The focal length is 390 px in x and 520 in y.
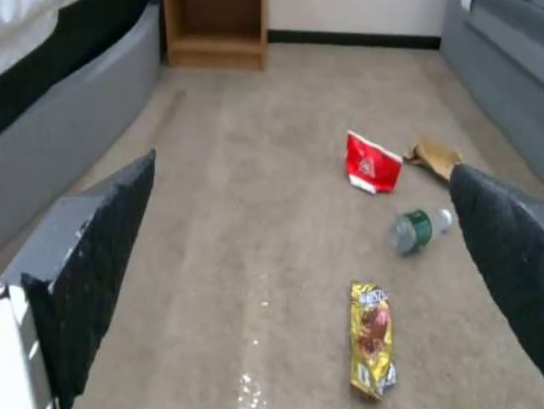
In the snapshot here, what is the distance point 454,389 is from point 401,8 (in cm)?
147.4

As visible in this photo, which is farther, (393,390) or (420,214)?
(420,214)

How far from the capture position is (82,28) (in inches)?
39.51

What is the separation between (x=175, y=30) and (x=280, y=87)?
0.49 m

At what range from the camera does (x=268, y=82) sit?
4.833 feet

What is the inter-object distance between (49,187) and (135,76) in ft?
1.38

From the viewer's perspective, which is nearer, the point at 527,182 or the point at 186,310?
the point at 186,310

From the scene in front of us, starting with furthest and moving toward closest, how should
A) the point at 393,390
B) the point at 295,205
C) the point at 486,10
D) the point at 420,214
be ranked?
the point at 486,10 > the point at 295,205 > the point at 420,214 > the point at 393,390

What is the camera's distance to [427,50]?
1.81 meters

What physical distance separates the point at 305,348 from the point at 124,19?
40.96 inches

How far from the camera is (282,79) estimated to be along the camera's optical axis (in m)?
1.50

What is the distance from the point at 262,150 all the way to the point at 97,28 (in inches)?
21.13

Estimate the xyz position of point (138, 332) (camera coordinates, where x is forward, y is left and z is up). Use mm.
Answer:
(678, 230, -165)

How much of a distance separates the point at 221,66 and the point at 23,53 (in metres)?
0.92

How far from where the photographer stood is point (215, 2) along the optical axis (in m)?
1.68

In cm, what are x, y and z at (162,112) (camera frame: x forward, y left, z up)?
(127.2, 35.9, 22.8)

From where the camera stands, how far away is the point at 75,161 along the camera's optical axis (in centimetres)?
97.9

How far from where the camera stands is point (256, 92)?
141.0 centimetres

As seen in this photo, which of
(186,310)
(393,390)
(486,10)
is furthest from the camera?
(486,10)

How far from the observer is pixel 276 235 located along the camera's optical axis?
0.86m

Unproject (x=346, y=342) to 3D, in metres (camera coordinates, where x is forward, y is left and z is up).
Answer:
(0.679, -0.129, -0.178)

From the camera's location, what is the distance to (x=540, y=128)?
103.2 centimetres
